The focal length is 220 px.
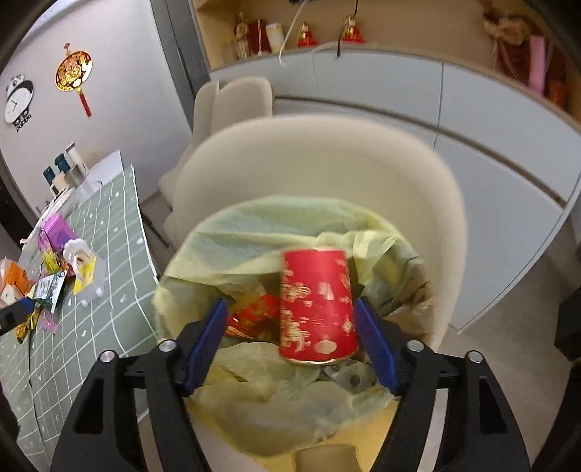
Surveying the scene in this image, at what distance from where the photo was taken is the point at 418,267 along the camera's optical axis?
0.152 meters

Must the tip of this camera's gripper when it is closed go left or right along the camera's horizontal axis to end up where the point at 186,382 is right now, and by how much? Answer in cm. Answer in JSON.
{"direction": "left", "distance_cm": 3.6}

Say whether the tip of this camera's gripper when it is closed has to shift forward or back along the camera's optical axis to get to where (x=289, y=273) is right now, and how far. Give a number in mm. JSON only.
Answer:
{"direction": "forward", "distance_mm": 34}

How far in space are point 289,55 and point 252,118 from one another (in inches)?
11.07

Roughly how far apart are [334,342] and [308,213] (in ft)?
0.376

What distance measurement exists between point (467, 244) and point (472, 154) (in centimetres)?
40.2

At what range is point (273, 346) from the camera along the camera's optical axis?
0.155 m

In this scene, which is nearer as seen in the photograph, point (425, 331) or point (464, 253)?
point (425, 331)

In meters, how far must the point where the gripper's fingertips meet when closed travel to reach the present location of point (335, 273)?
0.045

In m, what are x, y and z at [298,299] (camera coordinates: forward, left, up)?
(0.152, -0.005, -0.038)

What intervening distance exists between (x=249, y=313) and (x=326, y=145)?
167 mm

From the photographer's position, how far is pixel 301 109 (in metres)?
0.736

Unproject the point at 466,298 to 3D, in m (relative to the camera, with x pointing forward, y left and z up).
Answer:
(0.642, -0.663, -0.205)

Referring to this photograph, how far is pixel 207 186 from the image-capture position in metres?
0.249

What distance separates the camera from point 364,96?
52.1 centimetres

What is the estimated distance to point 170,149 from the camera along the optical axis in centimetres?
180.2

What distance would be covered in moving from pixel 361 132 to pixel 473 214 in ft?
1.722

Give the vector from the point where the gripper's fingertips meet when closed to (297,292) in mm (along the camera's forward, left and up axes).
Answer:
(25, -4, 3)

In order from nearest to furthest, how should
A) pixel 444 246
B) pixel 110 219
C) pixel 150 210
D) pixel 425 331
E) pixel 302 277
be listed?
1. pixel 425 331
2. pixel 302 277
3. pixel 444 246
4. pixel 110 219
5. pixel 150 210

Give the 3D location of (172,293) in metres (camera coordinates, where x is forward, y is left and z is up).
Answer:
(0.150, 0.089, -0.037)

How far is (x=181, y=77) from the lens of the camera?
1.259m

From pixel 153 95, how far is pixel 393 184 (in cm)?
217.4

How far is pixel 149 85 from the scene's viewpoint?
1.297 metres

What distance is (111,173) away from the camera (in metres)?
0.612

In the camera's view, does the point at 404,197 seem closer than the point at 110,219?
Yes

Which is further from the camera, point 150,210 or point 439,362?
point 150,210

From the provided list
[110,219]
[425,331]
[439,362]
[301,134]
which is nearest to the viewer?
[439,362]
